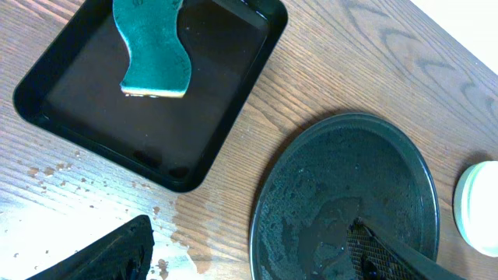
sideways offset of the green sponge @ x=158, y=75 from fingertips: 9.9 cm to the left.
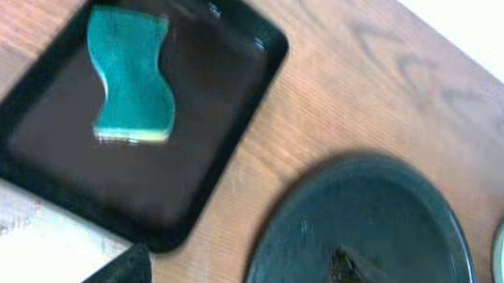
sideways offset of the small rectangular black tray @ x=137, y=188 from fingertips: 10.1 cm to the left.
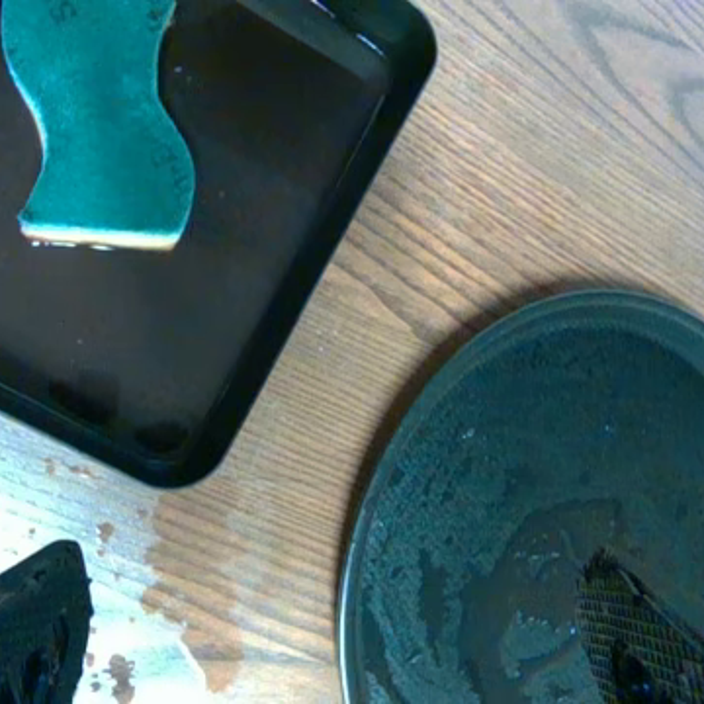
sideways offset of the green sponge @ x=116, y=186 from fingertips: 9.4 cm to the left.
